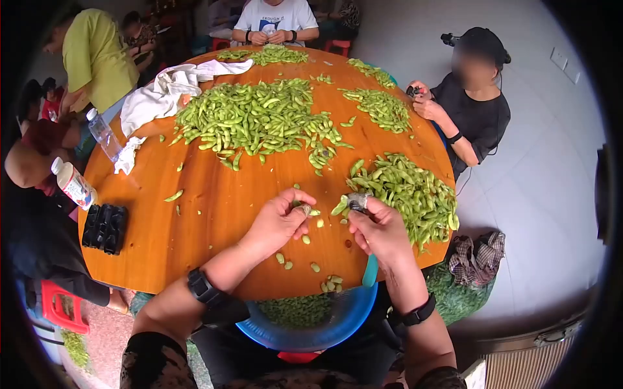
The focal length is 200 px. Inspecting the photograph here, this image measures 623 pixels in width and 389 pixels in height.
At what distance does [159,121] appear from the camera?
46.7 cm

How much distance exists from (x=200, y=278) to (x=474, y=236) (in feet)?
4.073

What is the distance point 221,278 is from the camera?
0.787ft

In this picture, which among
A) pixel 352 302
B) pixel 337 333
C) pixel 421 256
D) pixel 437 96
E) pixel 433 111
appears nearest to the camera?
pixel 421 256

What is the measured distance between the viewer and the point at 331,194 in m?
0.400

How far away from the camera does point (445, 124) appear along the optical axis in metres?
0.582

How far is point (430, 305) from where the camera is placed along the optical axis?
22.1 cm

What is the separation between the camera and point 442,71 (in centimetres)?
185.7

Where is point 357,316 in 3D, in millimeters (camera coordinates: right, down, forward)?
(135, 331, 454)

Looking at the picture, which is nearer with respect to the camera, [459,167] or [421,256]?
[421,256]

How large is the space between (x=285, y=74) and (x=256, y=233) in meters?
0.639

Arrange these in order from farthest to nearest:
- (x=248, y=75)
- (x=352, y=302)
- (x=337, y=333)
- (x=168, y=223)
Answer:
(x=248, y=75) → (x=352, y=302) → (x=337, y=333) → (x=168, y=223)

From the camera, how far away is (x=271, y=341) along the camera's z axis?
384 millimetres

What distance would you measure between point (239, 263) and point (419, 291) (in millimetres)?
258

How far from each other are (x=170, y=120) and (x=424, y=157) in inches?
30.90

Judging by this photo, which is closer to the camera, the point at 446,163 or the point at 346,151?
the point at 346,151

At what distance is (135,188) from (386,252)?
530mm

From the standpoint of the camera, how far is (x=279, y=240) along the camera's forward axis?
0.888ft

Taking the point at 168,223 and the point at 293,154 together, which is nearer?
the point at 168,223

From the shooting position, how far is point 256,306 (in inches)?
20.35

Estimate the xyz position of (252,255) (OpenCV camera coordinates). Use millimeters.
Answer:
(-76, 84, 258)

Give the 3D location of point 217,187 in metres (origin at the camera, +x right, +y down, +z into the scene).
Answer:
(-0.185, -0.014, 0.379)

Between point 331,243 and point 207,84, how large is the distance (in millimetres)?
669
